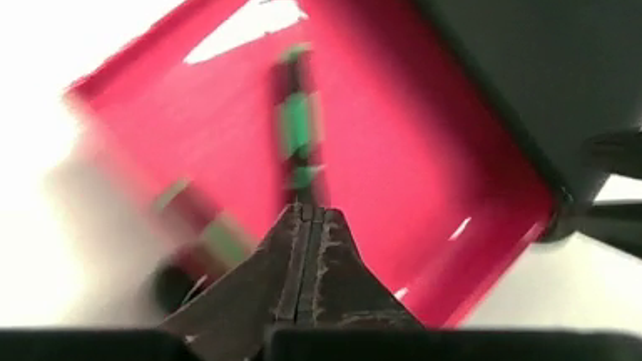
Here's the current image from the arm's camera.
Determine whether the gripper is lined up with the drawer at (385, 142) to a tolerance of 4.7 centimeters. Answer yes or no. No.
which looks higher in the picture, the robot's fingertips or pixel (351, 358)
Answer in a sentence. In the picture, the robot's fingertips appear higher than pixel (351, 358).
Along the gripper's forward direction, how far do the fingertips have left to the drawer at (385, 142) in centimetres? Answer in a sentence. Moving straight along its axis, the tool tip reaches the level of the drawer at (385, 142) after 10.8 centimeters.
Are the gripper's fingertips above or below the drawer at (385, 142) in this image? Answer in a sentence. In the image, the gripper's fingertips are below the drawer at (385, 142).
